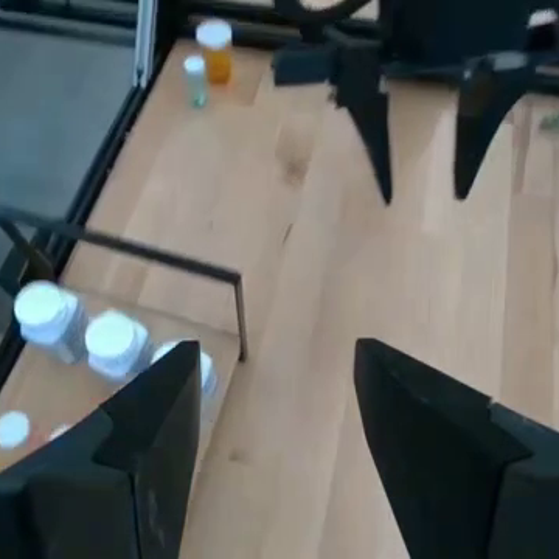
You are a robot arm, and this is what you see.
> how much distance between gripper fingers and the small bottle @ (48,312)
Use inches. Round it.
13 in
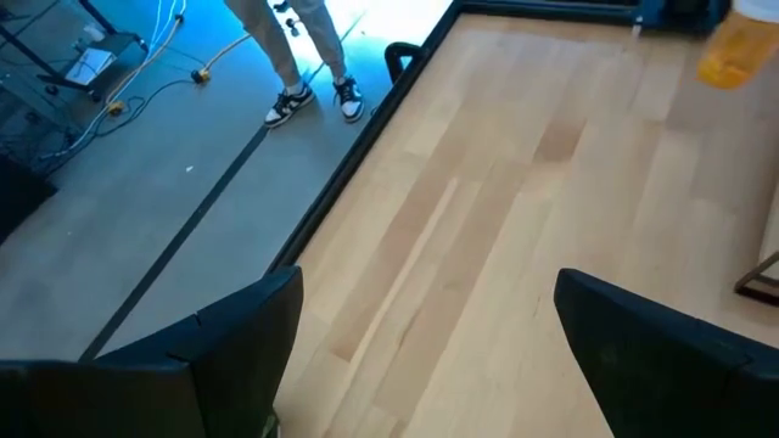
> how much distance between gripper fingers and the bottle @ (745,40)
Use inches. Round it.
13 in
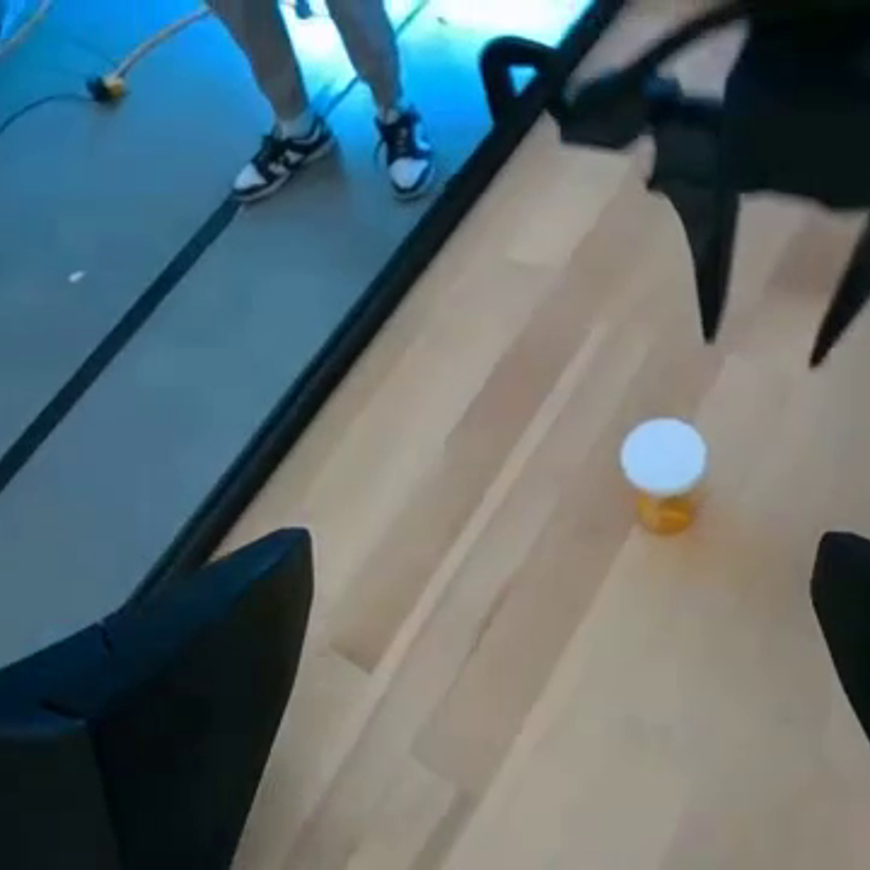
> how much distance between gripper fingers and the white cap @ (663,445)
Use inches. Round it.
13 in
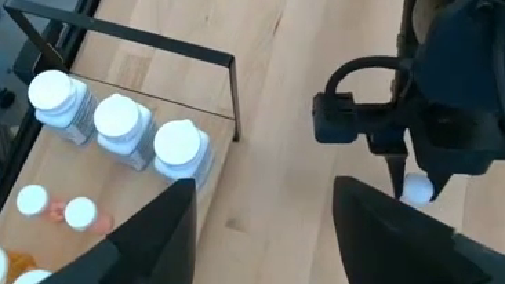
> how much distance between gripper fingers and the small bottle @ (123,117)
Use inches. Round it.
12 in
